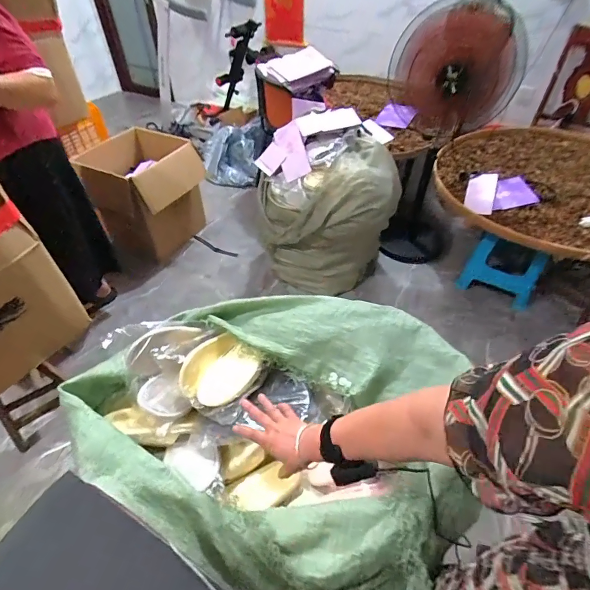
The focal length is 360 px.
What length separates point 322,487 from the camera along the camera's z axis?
78.1cm

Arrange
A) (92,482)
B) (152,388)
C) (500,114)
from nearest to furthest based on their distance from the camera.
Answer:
(92,482)
(152,388)
(500,114)

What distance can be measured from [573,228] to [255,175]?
188.8 cm

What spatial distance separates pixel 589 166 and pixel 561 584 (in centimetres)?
230.0

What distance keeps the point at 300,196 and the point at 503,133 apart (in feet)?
4.990

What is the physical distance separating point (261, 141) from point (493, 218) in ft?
5.351

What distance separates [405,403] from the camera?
1.443ft

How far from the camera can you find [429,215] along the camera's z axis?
214.2 cm

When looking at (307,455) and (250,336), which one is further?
(250,336)

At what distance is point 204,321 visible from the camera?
925 mm

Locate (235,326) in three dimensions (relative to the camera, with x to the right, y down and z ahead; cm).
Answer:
(-15.4, 8.1, 92.9)

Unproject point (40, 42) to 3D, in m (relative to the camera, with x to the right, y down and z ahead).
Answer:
(-1.127, -1.120, 1.581)

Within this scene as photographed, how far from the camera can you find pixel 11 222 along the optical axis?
841mm

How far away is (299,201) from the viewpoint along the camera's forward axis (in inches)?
59.29

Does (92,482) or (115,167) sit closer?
(92,482)

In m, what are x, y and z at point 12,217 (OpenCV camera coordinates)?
(-0.668, -0.184, 0.846)

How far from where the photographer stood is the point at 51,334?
1.036 metres

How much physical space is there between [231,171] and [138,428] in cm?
212.7

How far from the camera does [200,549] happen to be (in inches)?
24.59

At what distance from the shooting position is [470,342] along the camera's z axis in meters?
1.638

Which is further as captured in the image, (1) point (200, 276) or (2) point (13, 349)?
(1) point (200, 276)

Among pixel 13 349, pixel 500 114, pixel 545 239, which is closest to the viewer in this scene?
pixel 13 349

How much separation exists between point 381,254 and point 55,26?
1854 mm
